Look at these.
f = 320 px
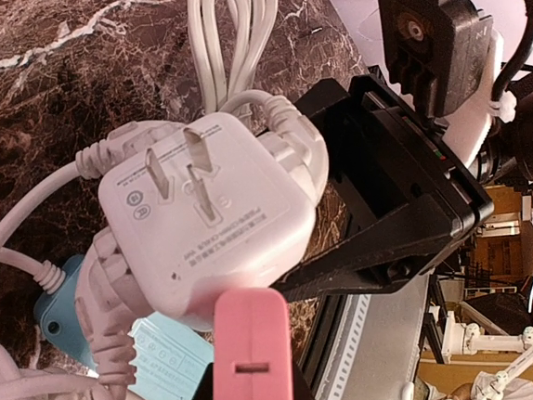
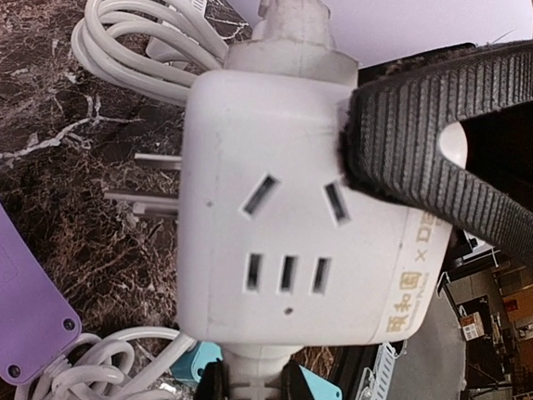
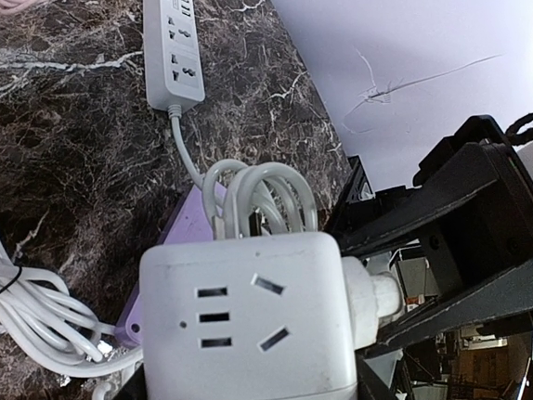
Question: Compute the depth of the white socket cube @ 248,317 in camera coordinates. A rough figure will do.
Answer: Around 73 millimeters

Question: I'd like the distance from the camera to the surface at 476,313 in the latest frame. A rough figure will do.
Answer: Around 90 millimeters

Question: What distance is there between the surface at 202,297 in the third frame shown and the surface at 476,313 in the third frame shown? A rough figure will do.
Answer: Around 91 millimeters

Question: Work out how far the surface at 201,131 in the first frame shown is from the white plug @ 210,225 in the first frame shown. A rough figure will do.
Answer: Around 35 millimeters

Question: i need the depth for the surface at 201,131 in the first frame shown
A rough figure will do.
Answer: Around 105 millimeters

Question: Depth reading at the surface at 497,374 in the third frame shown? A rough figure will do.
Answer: Around 2477 millimeters

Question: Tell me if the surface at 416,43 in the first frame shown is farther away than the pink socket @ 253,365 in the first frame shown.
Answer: Yes

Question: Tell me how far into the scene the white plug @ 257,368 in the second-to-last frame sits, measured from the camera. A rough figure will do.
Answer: Around 76 millimeters

